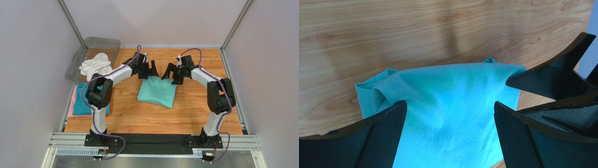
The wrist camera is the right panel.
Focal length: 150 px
fingertips to the green t-shirt at (449, 101) along approach axis (centimetres) = 2.5
